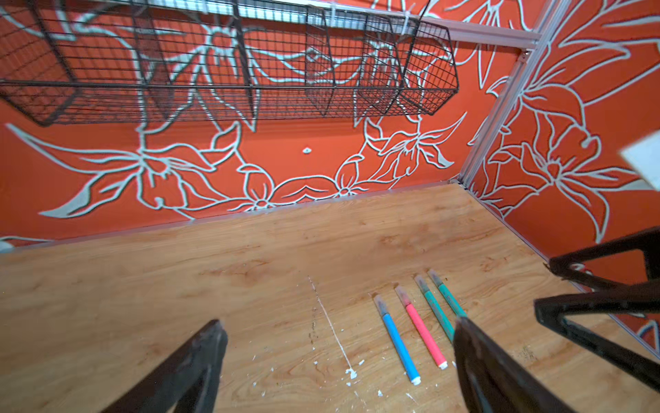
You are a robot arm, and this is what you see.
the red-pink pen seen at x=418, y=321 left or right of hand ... right
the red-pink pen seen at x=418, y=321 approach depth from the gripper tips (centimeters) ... 21.1
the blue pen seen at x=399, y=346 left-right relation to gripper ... right
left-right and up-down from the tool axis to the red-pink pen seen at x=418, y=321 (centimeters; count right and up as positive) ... 14.9, -27.8
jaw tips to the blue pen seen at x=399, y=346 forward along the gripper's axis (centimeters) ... 17.4
